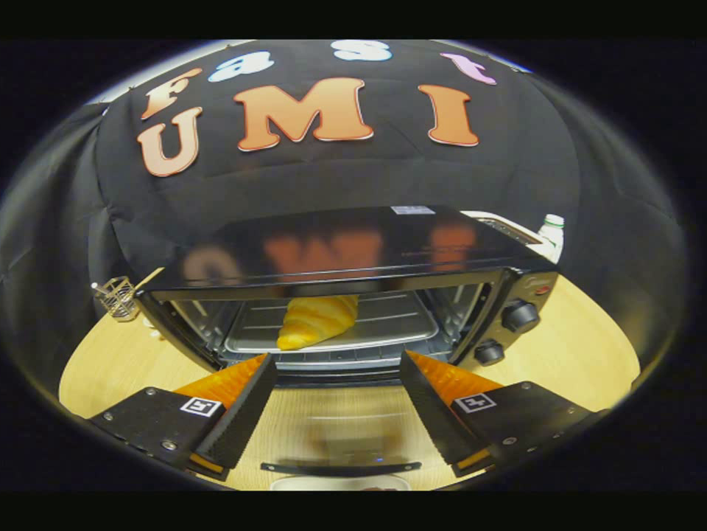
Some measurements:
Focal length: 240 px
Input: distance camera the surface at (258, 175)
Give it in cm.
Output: It's about 63.7 centimetres away.
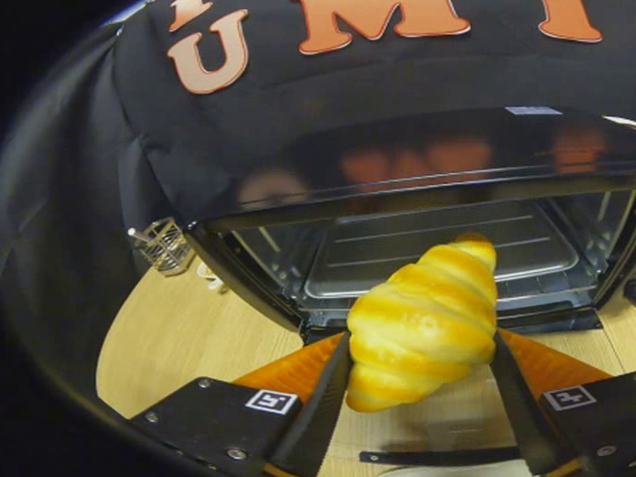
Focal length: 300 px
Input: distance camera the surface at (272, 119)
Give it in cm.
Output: It's about 75.3 centimetres away.
